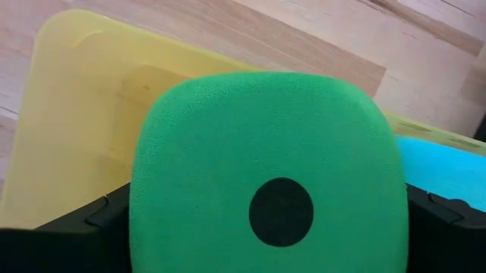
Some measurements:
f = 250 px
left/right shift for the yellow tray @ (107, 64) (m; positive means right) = -0.104
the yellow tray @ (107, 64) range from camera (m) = 0.170
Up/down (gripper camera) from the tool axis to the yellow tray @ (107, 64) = up
